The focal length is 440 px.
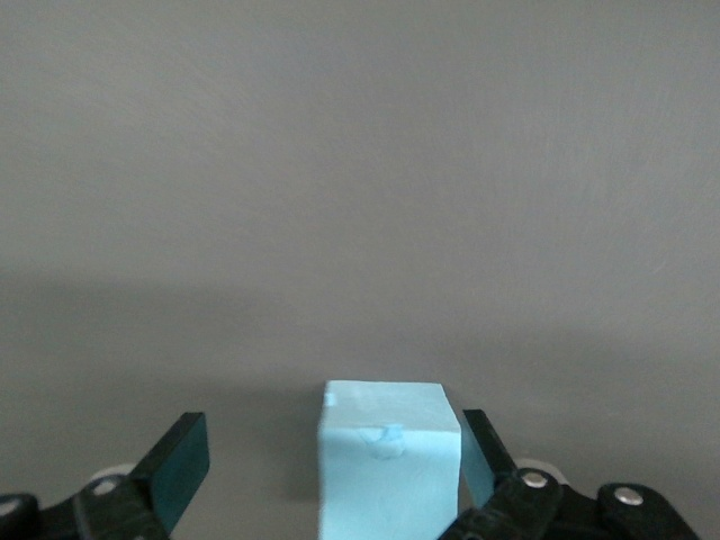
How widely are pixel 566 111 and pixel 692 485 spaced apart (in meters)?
0.227

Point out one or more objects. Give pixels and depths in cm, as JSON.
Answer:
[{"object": "blue block", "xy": [388, 467], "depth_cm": 18.4}]

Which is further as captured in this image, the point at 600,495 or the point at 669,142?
the point at 669,142

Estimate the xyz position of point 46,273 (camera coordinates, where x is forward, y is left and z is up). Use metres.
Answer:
(0.239, 0.175, 0.001)

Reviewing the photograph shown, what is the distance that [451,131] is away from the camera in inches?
9.01

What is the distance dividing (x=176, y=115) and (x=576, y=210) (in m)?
0.219

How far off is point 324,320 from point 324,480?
0.084 m

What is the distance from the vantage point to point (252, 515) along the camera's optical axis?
0.255m

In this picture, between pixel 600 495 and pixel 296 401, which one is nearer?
pixel 600 495

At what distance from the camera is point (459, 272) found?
0.238 meters

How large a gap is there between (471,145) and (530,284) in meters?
0.081

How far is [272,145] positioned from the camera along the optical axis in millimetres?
230

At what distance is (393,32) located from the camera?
223mm

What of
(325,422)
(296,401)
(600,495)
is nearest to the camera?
(600,495)

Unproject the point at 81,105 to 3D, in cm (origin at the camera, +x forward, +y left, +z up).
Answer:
(22.8, 14.9, 9.0)

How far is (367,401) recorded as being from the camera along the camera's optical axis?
0.216 metres

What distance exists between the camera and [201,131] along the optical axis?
9.03 inches

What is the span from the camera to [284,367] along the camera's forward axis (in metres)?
0.245
